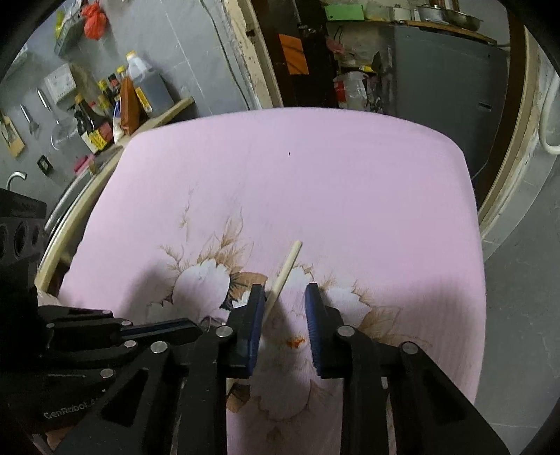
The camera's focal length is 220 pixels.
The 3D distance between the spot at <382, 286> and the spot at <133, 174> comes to 32.6 cm.
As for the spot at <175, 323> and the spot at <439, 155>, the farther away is the spot at <439, 155>.
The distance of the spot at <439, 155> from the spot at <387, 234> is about 10.4 cm.
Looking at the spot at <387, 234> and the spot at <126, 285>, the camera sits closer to the spot at <387, 234>.
